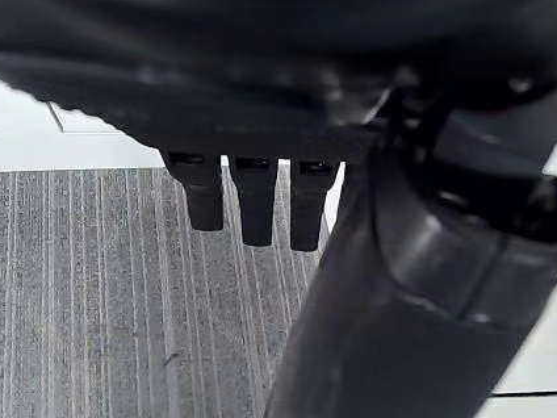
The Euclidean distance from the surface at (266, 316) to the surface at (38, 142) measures 431 mm.
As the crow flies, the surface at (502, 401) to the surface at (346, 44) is 309 mm.
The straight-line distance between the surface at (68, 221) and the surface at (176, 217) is 165 mm.
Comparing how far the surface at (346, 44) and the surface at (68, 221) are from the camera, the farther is the surface at (68, 221).
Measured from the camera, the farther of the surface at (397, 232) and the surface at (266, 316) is the surface at (266, 316).
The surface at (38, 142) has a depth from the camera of 640 mm.
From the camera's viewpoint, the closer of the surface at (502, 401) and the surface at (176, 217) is the surface at (502, 401).
